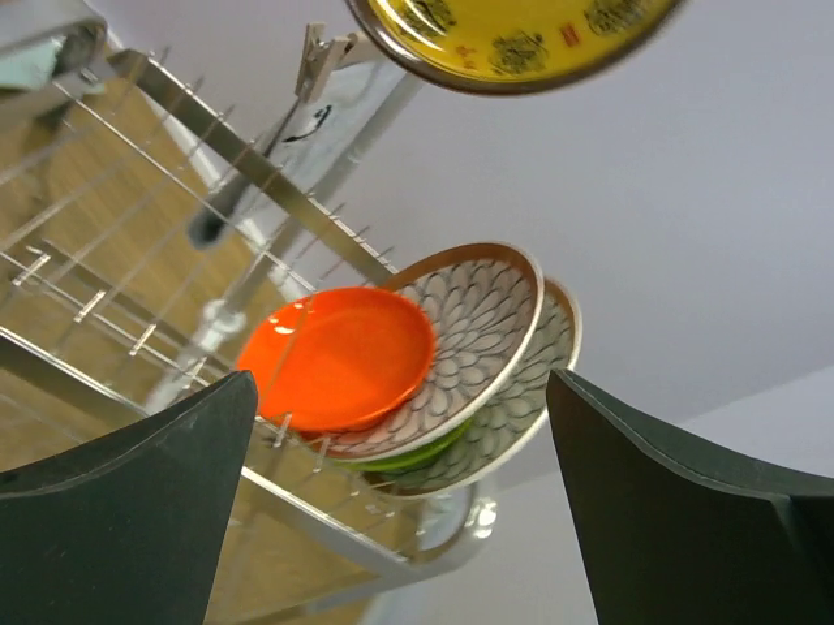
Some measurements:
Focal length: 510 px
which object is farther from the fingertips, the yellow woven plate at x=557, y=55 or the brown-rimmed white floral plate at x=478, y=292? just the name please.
the brown-rimmed white floral plate
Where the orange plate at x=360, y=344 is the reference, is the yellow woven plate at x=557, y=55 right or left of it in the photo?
right
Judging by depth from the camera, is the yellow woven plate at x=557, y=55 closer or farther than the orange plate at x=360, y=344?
closer
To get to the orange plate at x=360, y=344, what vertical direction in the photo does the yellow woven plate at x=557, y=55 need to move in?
down
